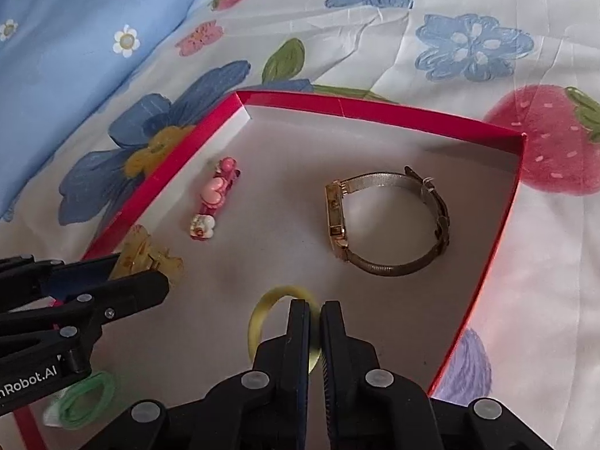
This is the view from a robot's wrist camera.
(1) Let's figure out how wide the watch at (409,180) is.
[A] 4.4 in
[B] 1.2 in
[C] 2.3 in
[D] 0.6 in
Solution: C
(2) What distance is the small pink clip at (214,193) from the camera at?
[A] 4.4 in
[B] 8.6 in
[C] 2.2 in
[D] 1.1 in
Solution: B
